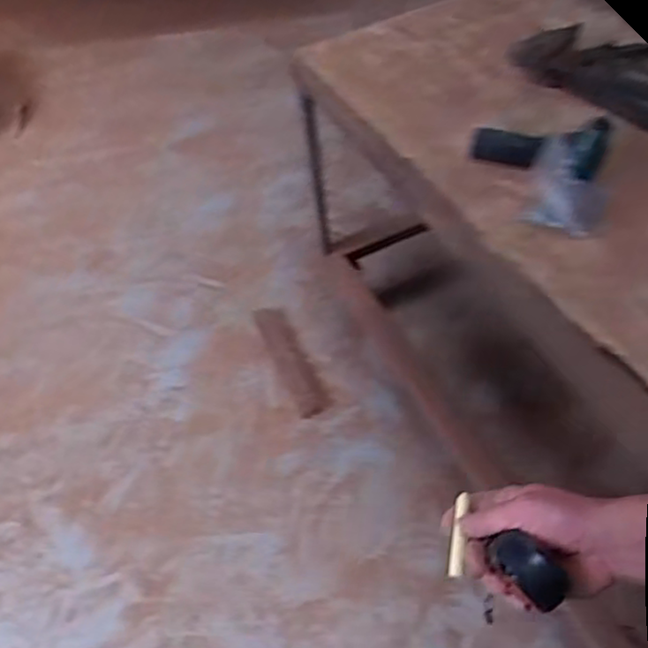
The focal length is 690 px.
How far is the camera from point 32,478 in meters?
1.646

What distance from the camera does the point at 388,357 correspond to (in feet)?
5.580

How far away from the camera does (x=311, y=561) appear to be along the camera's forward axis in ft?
4.724

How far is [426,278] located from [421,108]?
72.4cm

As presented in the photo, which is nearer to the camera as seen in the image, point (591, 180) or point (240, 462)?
point (591, 180)

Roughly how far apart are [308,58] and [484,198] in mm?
467

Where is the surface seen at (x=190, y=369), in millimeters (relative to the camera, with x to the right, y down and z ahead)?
(-345, 117, 1788)

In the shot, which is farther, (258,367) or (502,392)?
(258,367)

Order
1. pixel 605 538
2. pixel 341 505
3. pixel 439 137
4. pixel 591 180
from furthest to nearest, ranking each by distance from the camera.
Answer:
pixel 341 505 > pixel 439 137 > pixel 591 180 > pixel 605 538

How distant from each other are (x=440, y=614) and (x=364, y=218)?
3.689 ft

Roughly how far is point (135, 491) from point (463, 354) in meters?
0.818

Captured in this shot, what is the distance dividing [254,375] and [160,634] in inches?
24.84

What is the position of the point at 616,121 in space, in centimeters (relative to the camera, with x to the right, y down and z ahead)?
(46.1, -31.9, 109.2)

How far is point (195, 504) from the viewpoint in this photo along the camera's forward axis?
5.095 ft

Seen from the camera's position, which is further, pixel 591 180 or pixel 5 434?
pixel 5 434

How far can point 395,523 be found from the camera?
1.472 m

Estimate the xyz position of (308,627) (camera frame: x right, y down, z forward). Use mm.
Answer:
(-31, 601, 1374)

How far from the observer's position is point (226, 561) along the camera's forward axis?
4.793ft

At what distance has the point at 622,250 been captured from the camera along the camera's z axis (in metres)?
0.935

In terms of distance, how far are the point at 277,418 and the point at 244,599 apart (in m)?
0.429

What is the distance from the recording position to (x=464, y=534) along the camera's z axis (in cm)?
55.4

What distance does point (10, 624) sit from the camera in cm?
141.3

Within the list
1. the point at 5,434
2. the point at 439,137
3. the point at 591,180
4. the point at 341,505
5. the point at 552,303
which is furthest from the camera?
the point at 5,434
